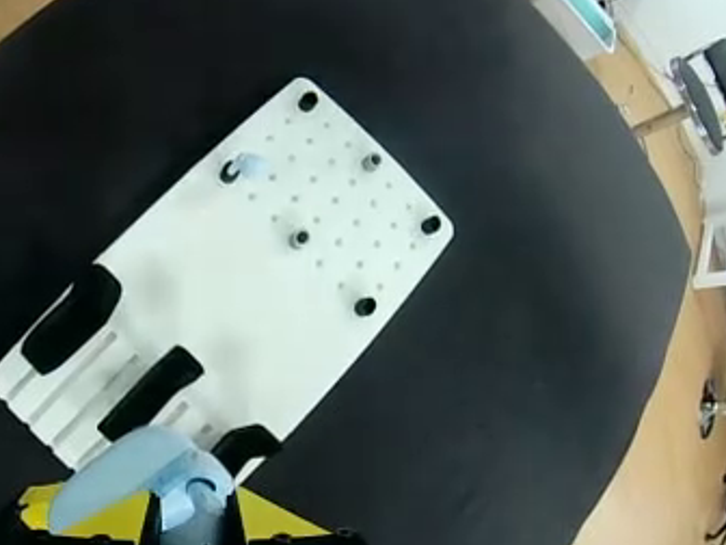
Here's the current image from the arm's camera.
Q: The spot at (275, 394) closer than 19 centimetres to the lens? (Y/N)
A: N
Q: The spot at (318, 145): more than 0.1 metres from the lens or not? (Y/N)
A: Y
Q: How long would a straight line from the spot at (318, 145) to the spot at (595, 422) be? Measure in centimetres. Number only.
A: 36.3
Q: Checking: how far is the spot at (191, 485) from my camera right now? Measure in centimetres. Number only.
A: 9.5
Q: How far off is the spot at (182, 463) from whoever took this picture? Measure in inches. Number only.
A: 3.7
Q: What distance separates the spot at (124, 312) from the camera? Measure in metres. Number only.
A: 0.237
